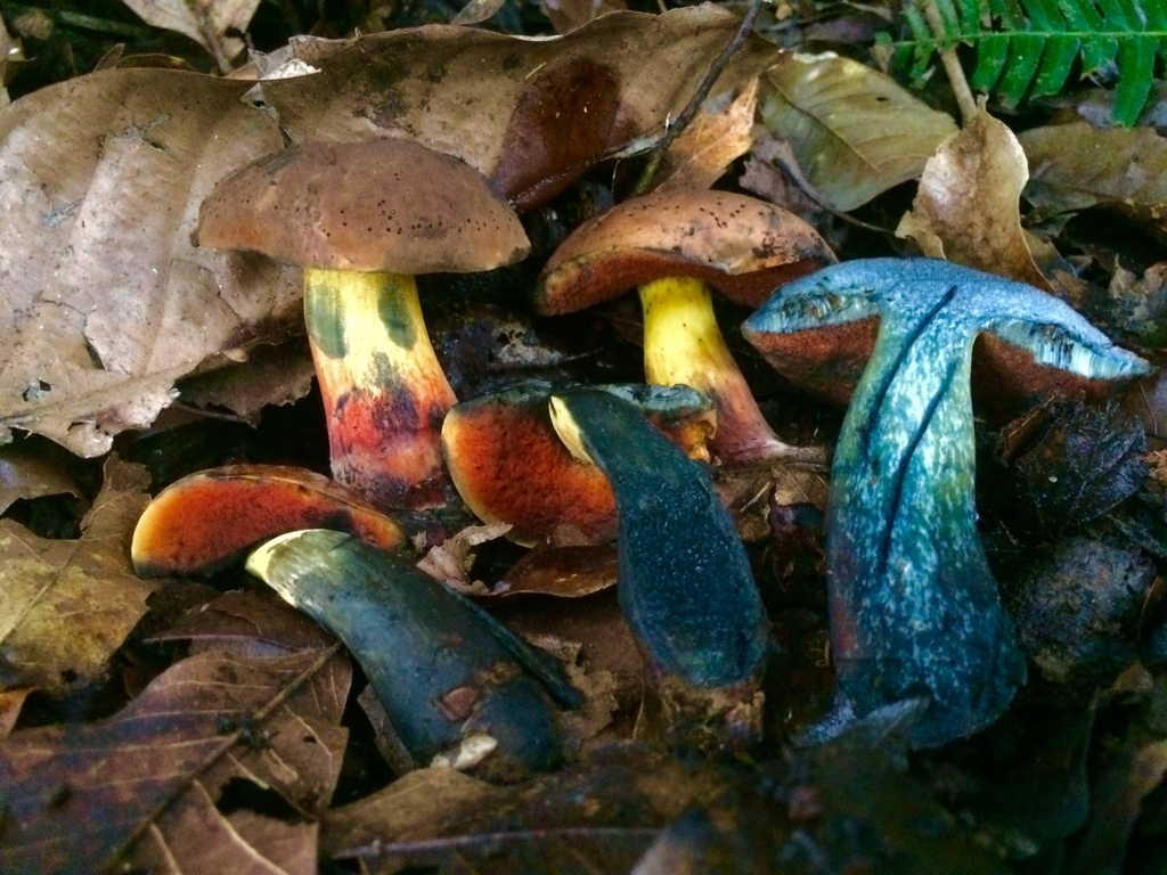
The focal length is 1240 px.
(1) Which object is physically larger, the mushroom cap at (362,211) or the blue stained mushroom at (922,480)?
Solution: The blue stained mushroom is bigger in reality.
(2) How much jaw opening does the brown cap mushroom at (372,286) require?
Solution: Somewhere near 0.074 m.
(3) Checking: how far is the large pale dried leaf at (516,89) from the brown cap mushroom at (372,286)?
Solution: roughly 0.070 m
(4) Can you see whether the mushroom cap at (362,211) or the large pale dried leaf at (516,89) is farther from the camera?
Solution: That's the large pale dried leaf.
